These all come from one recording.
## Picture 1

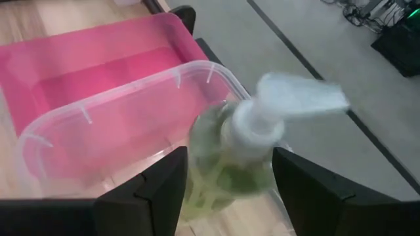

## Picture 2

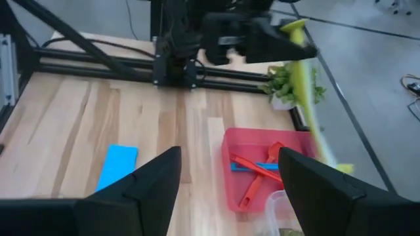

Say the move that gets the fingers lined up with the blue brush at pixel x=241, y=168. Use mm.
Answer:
Right by 68 mm; down by 239 mm.
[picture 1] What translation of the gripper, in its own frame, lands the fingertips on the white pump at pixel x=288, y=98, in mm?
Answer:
Right by 21 mm; up by 34 mm; back by 13 mm.
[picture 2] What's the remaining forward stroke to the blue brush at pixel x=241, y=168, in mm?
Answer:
About 352 mm.
